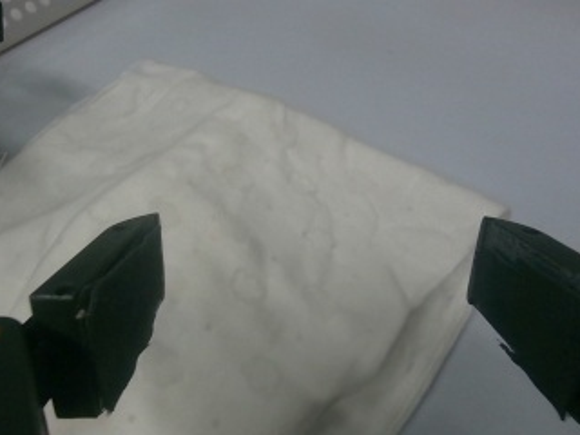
farther object (the cloth at (256, 198) | the surface at (412, 129)) ... the surface at (412, 129)
nearer to lens (the surface at (517, 390) / the surface at (102, 42)) ... the surface at (517, 390)
the cloth at (256, 198) distance from the surface at (347, 212) ... 2 inches
camera-to-surface at (386, 281) distance ... 7 inches
straight-line distance the surface at (412, 129) to the surface at (102, 42) ... 11 inches
sensor-to-surface at (347, 212) distance ... 8 inches
the surface at (263, 129) range from camera ... 9 inches
the surface at (120, 240) z distance from camera ... 3 inches
